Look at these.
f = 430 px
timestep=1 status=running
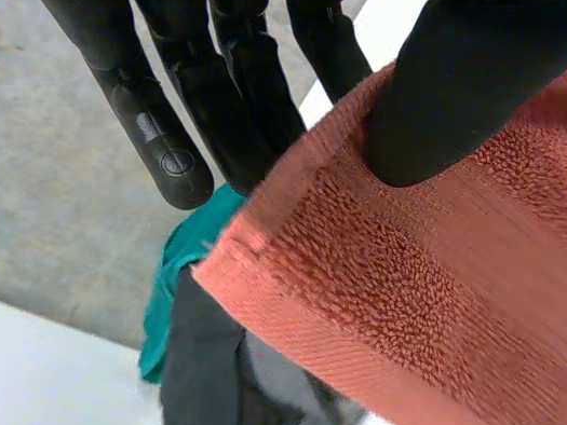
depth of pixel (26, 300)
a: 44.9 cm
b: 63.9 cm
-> b
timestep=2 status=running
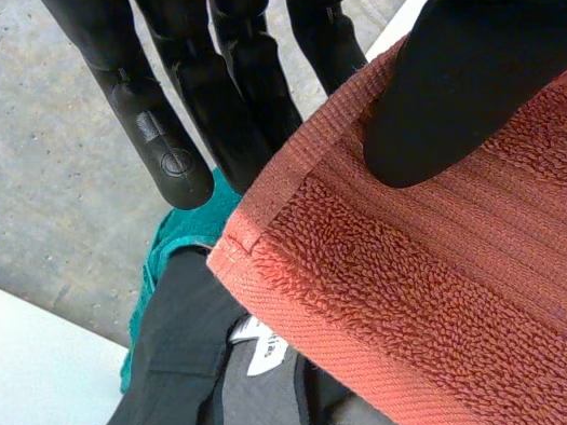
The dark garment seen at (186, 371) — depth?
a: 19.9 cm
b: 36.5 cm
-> a
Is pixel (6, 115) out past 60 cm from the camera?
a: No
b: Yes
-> a
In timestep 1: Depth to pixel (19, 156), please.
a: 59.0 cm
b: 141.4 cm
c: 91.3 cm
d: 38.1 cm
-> a
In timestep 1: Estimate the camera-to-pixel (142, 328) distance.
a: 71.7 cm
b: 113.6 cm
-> a
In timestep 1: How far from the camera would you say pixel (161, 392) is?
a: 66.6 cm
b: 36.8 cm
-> b
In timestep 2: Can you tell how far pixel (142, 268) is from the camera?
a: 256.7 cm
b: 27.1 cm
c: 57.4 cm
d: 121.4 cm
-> c
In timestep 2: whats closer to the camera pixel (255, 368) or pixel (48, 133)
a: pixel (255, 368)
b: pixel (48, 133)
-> a
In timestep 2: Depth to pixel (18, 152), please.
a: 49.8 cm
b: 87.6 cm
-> a
